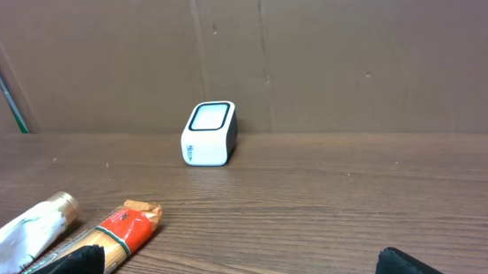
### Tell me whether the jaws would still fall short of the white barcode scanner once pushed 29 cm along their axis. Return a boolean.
True

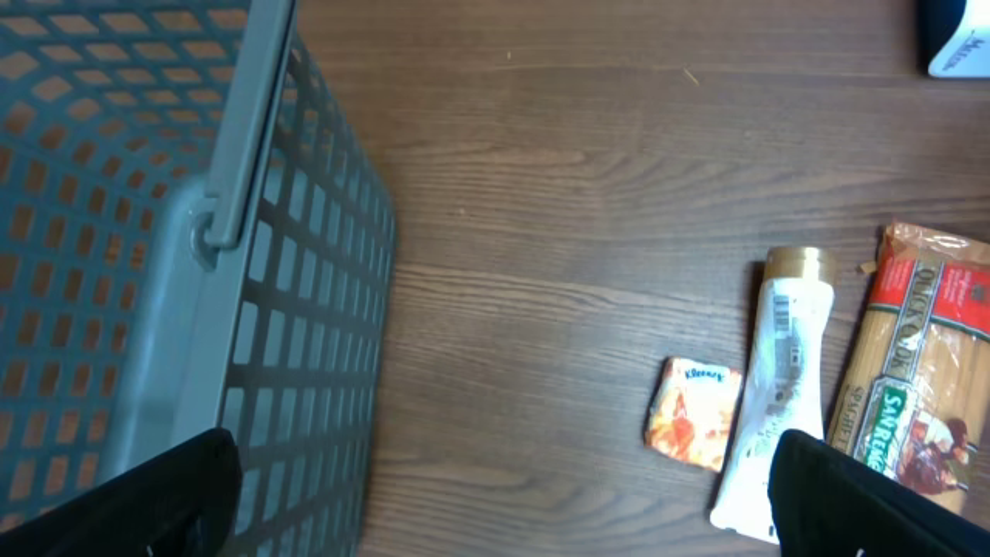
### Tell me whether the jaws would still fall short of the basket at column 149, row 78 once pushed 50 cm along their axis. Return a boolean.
False

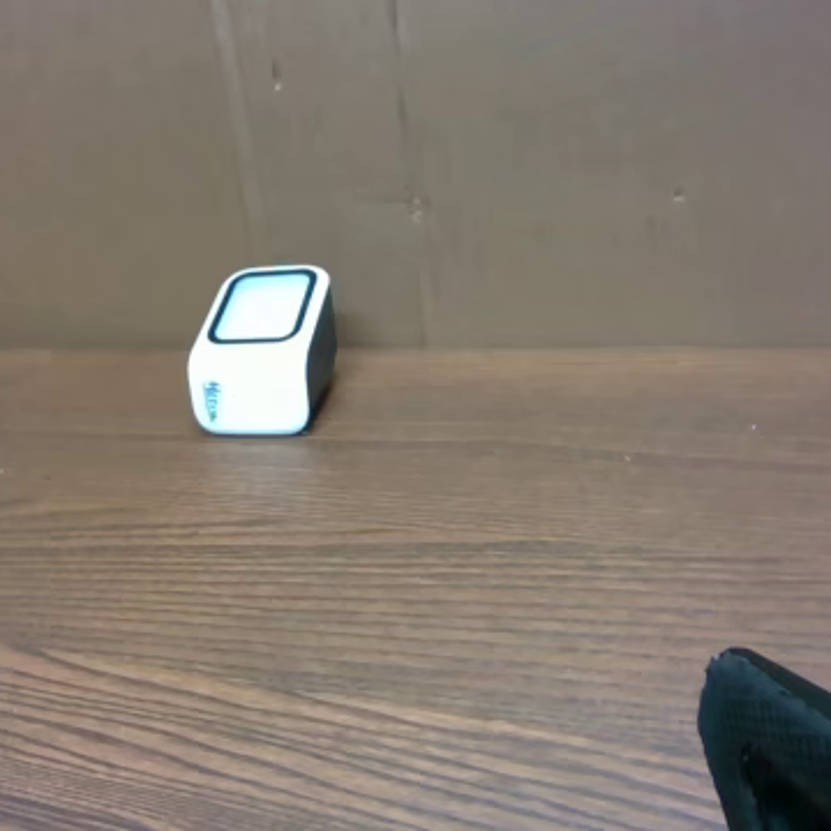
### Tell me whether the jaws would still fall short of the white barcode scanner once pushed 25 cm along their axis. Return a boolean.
True

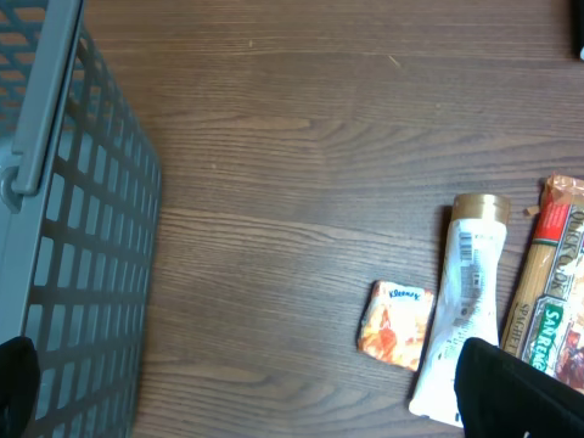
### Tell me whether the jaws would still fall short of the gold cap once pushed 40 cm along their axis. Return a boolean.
False

